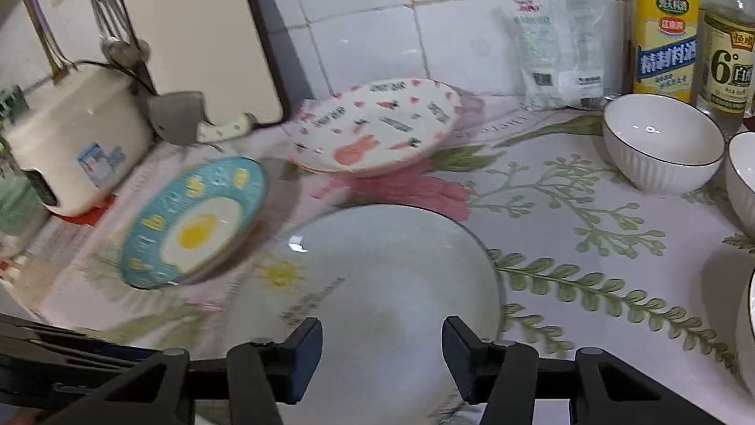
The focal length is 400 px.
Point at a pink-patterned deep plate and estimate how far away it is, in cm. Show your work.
Pixel: (381, 127)
Edge pixels: (293, 147), (464, 107)
Apparent span = √((464 − 293)² + (147 − 107)²) = 176 px
Physical span ≈ 19.5 cm
Distance from the camera = focal length × physical span / apparent span = 400 × 19.5 / 176 = 44.3 cm
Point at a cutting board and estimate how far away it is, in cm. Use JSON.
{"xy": [198, 19], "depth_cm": 47.3}
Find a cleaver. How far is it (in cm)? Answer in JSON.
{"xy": [187, 116], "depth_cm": 58.6}
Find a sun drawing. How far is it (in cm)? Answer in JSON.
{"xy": [279, 274], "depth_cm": 30.3}
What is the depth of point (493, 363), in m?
0.10
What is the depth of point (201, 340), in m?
0.32
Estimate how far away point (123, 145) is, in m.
0.59
